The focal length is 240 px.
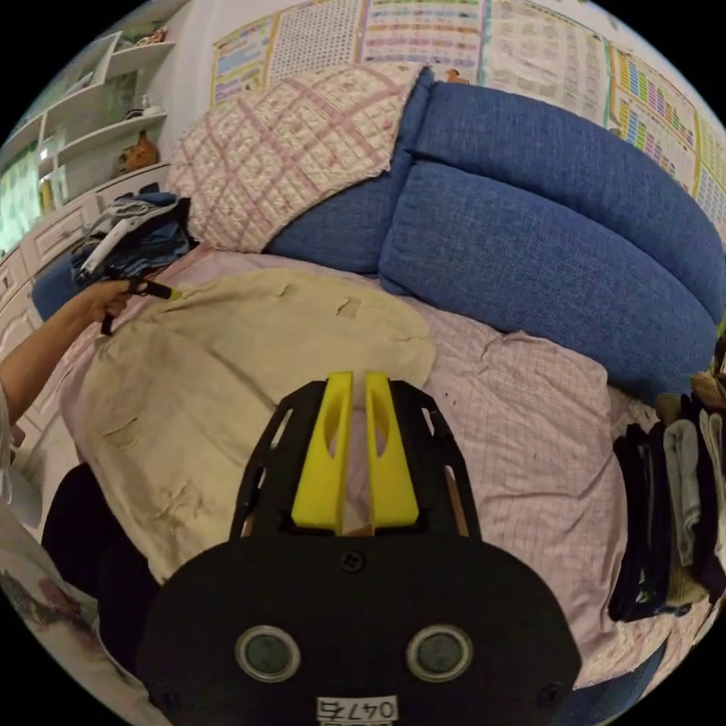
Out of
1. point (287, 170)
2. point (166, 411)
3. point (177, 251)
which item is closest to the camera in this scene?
point (166, 411)

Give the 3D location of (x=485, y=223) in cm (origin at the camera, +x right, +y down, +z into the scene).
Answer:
(27.0, -31.6, 45.3)

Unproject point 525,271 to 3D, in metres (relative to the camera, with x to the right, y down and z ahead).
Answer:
(0.358, -0.208, 0.447)

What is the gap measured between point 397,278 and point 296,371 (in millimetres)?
366

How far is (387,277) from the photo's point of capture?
2.138ft

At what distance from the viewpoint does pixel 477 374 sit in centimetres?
47.0

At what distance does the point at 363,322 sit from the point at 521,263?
1.276 feet

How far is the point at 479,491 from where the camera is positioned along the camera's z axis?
30.8 centimetres

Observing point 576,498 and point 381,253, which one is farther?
point 381,253

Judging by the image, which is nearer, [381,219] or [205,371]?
[205,371]

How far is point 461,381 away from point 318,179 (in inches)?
24.76

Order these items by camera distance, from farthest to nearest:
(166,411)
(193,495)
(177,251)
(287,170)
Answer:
(177,251) → (287,170) → (166,411) → (193,495)

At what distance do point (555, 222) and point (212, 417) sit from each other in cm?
80.4

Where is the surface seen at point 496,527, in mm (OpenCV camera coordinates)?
(195, 238, 270)

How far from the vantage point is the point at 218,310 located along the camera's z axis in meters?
0.571

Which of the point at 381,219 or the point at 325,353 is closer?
the point at 325,353

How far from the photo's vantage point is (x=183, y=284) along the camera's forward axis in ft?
2.187

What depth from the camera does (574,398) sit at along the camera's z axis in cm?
41.8

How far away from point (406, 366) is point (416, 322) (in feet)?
0.446

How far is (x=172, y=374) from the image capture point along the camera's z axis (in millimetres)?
422

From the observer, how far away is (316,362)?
468 mm

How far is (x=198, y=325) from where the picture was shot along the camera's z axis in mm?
531

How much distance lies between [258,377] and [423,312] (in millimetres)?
424
